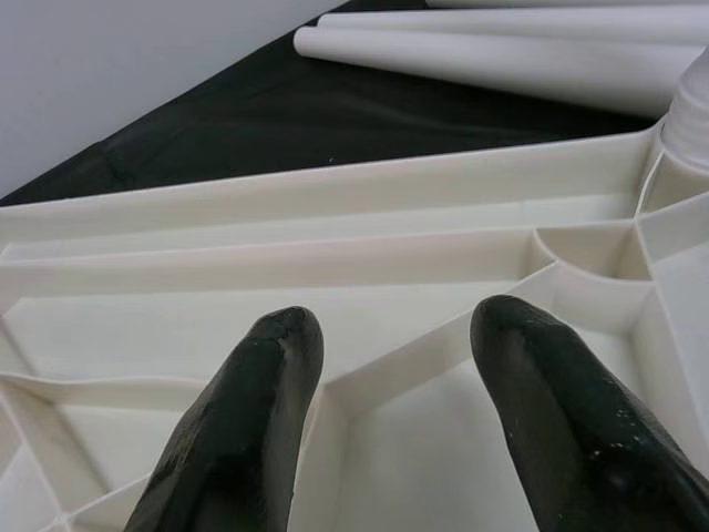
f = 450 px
Q1. Tell me how far into the scene the point at x=10, y=120 sits, measured from the camera.
A) 35.0 cm
B) 66.0 cm
A1. A) 35.0 cm

Q2. Tell me how far into the scene the point at x=389, y=442 sits, measured from the camera.
A) 8.0 cm
B) 13.0 cm
A2. B) 13.0 cm

Q3. Tell me how far into the scene the point at x=347, y=48 sits, measured from the camera.
A) 312.5 cm
B) 75.2 cm
C) 36.9 cm
D) 153.2 cm
A3. C) 36.9 cm

